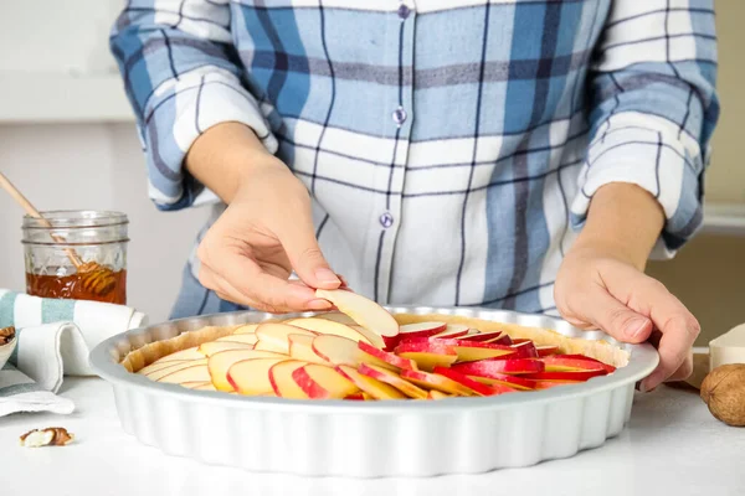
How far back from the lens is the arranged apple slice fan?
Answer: 81.6 centimeters
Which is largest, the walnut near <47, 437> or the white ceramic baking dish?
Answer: the white ceramic baking dish
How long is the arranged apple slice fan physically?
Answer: 26.1 centimeters
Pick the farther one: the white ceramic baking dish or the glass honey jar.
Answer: the glass honey jar
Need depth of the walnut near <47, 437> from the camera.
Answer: 82.4 centimeters
